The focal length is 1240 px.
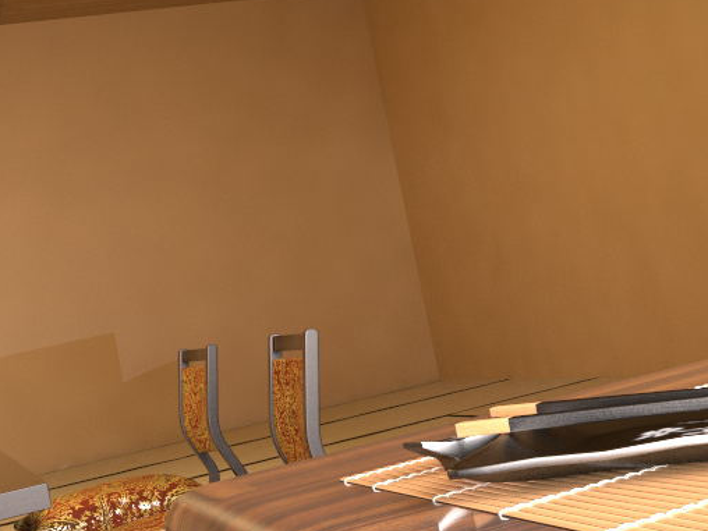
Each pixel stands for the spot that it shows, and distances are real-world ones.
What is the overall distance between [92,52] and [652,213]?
3541mm

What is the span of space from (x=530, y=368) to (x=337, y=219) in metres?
1.70

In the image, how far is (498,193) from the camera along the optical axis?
651cm

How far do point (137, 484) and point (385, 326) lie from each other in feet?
12.6

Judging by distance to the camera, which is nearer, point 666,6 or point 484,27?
point 666,6

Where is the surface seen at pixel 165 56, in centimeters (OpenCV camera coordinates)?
(-110, -122, 732)

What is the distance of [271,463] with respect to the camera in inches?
201

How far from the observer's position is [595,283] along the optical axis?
18.8 feet

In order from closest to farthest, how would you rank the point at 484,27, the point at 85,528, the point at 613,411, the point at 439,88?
1. the point at 613,411
2. the point at 85,528
3. the point at 484,27
4. the point at 439,88

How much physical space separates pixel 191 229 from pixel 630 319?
285cm

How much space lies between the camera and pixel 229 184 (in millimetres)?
7374

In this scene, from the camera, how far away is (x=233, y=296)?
24.0 feet

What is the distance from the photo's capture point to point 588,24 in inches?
213

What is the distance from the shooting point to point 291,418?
3097mm

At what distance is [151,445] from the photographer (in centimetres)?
707

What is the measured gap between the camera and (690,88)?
190 inches

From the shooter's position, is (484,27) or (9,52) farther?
(9,52)

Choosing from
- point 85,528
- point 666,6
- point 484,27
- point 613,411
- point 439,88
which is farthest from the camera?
point 439,88

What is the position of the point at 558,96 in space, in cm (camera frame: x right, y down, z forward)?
(95, -79, 577)

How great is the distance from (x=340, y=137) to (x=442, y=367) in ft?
5.08

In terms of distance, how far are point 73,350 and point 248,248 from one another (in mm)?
1177

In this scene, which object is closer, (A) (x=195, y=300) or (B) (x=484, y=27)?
(B) (x=484, y=27)

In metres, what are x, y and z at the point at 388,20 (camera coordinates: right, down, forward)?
(0.21, -1.47, 7.45)
